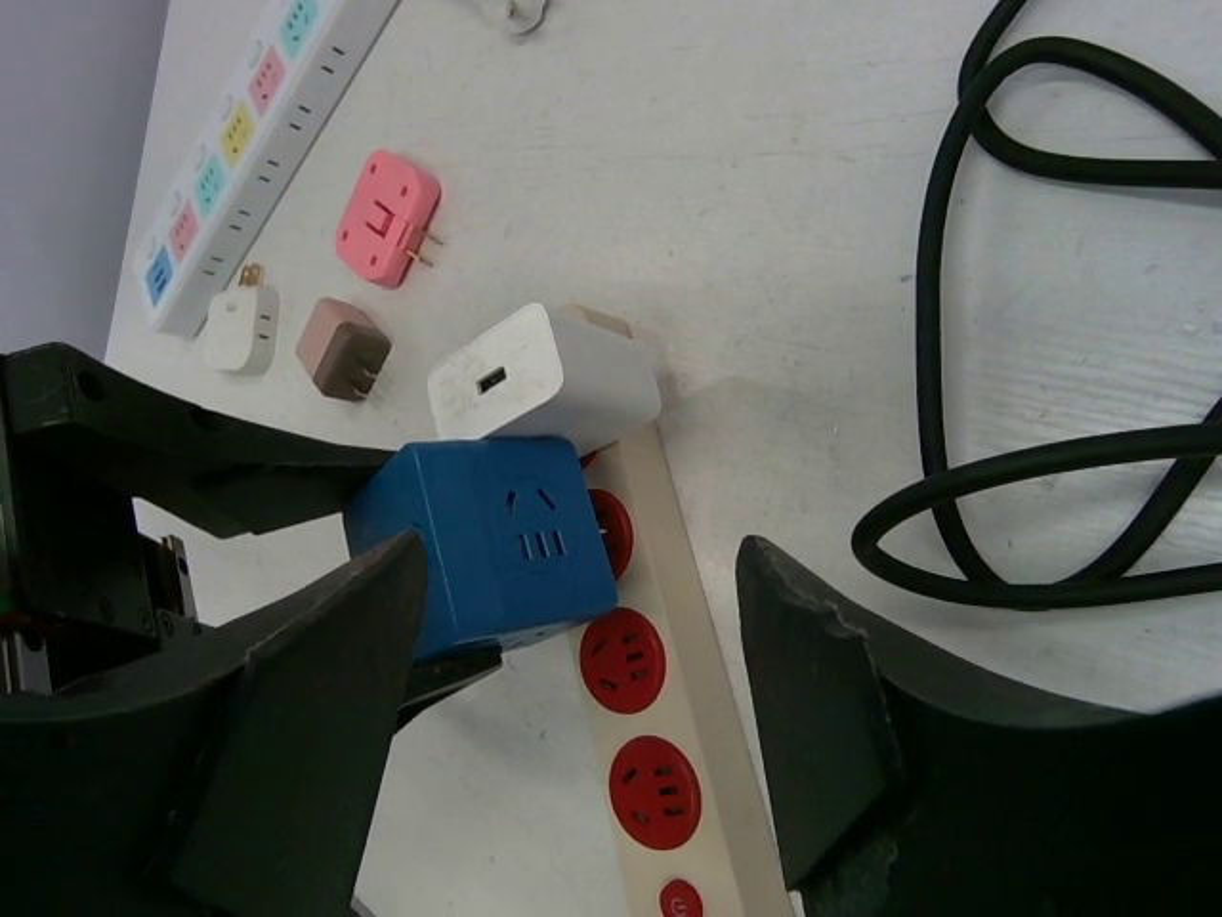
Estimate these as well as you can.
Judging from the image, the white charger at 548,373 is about 75 mm long.
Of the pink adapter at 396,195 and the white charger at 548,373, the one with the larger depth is the pink adapter.
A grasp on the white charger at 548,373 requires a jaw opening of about 39 mm.
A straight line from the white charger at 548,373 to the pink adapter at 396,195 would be 229 mm long.
